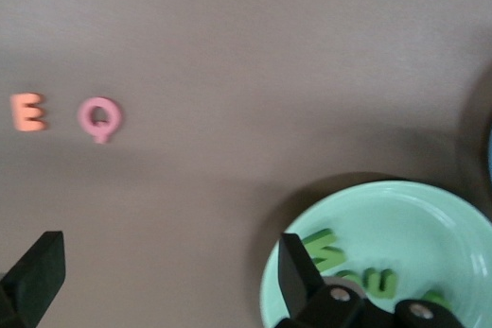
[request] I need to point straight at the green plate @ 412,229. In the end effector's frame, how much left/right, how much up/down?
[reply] 19.6 centimetres to the right, 4.8 centimetres down
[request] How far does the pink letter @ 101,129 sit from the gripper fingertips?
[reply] Approximately 16.5 centimetres
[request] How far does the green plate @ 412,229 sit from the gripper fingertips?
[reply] Approximately 24.6 centimetres
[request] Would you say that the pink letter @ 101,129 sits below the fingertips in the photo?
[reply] No
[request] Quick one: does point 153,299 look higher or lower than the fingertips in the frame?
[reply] Lower
